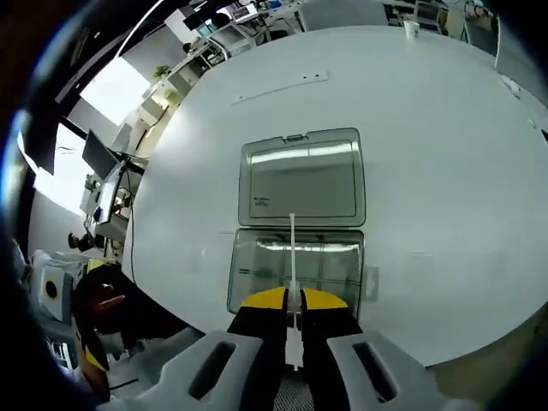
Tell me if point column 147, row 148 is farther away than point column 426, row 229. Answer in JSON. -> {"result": true}
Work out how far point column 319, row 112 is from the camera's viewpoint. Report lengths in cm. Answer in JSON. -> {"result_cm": 32.3}
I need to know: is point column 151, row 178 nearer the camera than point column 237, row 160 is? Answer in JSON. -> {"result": false}
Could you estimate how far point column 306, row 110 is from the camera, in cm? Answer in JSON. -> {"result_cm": 34.0}
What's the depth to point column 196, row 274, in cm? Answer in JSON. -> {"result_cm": 29.5}
